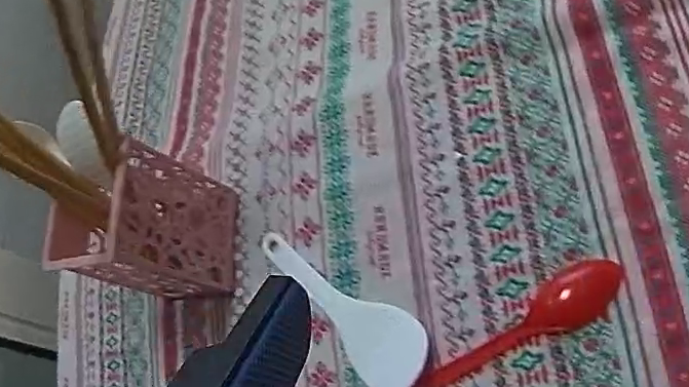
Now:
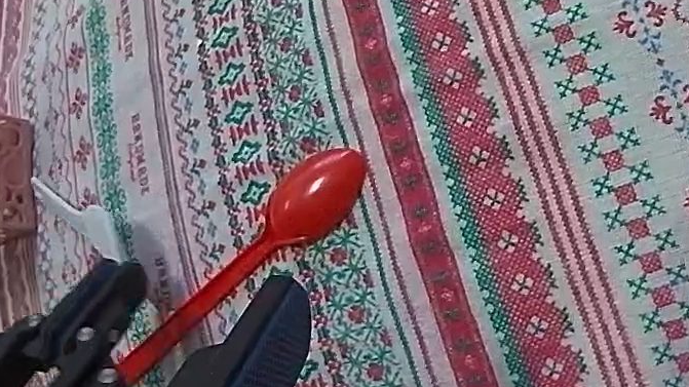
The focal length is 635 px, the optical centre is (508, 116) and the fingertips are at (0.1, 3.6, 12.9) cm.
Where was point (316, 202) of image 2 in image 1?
[577, 301]
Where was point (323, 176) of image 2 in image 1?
[585, 280]
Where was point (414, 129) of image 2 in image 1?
[666, 250]
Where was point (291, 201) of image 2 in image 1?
[553, 299]
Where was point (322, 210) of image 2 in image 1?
[582, 308]
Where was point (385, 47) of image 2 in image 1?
[644, 184]
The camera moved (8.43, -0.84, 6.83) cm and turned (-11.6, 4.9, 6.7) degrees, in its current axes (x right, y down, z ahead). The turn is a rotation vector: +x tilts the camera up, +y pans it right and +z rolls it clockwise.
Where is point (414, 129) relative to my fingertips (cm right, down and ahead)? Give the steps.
In image 1: (666, 250)
Lens distortion: small
Corrected for the turn = (666, 250) rotated by (11.6, -4.9, -6.7) degrees = (614, 103)
Shift in x = 614 - 414 = 200 px
Pixels from centre = 614 - 508 = 106 px
Depth = (focal length * move right - pixels from centre * move ahead) / shift = (635 * 8.43 - 106 * 6.83) / 200 = (5353.05 - 723.98) / 200 = 4629.07 / 200 = 23.1 cm
Right of the camera = (x - centre x) * depth / focal length = (414 - 508) * 23.1 / 635 = -3.4 cm
Down from the camera = (y - centre y) * depth / focal length = (129 - 116) * 23.1 / 635 = 0.5 cm
Offset = (right, down, depth) - fingertips = (-3.4, 0.5, 23.1) - (0.1, 3.6, 12.9) = (-3.5, -3.1, 10.2) cm
Between the fingers? no
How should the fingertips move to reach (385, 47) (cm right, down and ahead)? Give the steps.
In image 1: (644, 184)
Lens distortion: small
Corrected for the turn = (644, 184) rotated by (11.6, -4.9, -6.7) degrees = (588, 42)
Shift in x = 588 - 385 = 203 px
Pixels from centre = 588 - 508 = 80 px
Depth = (focal length * move right - pixels from centre * move ahead) / shift = (635 * 8.43 - 80 * 6.83) / 203 = (5353.05 - 546.4) / 203 = 4806.65 / 203 = 23.7 cm
Right of the camera = (x - centre x) * depth / focal length = (385 - 508) * 23.7 / 635 = -4.6 cm
Down from the camera = (y - centre y) * depth / focal length = (47 - 116) * 23.7 / 635 = -2.6 cm
Offset = (right, down, depth) - fingertips = (-4.6, -2.6, 23.7) - (0.1, 3.6, 12.9) = (-4.7, -6.2, 10.8) cm
Between the fingers? no
